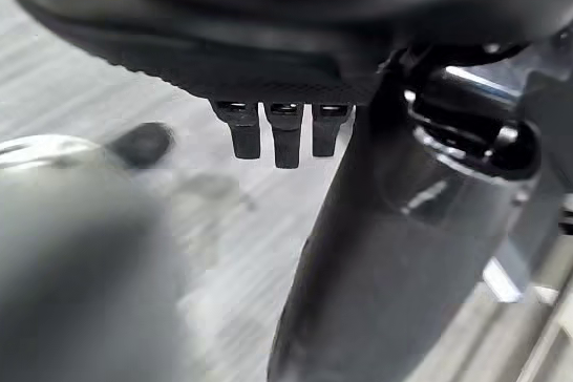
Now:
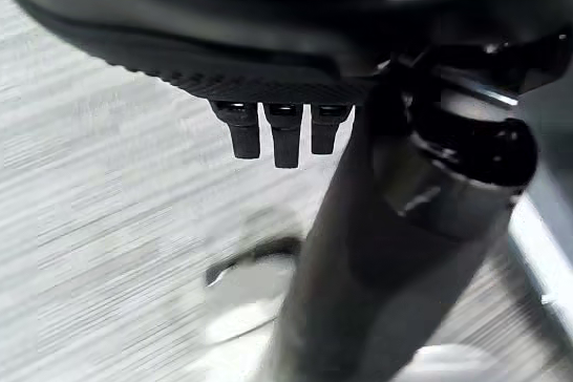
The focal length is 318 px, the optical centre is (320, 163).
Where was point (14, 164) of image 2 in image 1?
out of view
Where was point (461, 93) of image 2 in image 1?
on the gripper
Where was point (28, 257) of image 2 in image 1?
out of view
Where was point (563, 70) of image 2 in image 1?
on the gripper
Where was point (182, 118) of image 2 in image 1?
[46, 116]
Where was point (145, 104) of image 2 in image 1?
out of view
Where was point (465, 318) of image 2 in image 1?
hidden
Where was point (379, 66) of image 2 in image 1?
on the gripper
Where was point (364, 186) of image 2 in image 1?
on the gripper
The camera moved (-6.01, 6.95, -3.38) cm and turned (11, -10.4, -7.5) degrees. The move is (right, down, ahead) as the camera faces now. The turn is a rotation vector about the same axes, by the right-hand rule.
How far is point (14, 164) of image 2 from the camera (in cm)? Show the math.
Match in image 1: out of view, so can't triangulate
Depth by eye ~ 54.1 cm
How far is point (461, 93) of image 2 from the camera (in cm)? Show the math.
Match in image 1: it moves with the camera, so can't triangulate
Depth by eye ~ 7.4 cm
